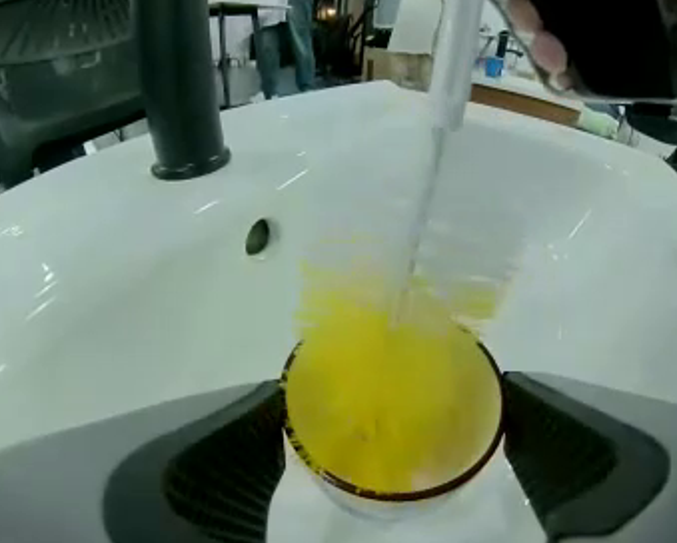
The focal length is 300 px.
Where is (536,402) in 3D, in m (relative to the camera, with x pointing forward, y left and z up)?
(0.062, -0.047, -0.034)

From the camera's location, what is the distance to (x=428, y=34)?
1887mm

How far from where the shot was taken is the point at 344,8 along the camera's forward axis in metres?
2.608

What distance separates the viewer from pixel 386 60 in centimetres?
235.7

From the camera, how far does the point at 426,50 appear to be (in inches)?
77.34

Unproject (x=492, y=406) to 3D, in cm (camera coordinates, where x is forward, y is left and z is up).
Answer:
(7.6, -4.2, -3.9)

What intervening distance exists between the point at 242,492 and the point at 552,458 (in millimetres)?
74

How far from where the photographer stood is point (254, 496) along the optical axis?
7.2cm

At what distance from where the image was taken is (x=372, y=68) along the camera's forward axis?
252.6 cm

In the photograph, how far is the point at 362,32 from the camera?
2.751 meters

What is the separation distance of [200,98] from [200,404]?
168 mm

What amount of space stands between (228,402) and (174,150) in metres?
0.162

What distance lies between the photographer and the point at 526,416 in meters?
0.067

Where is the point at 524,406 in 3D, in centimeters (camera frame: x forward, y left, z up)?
(6.7, -4.7, -3.7)

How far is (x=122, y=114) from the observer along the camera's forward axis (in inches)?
20.27
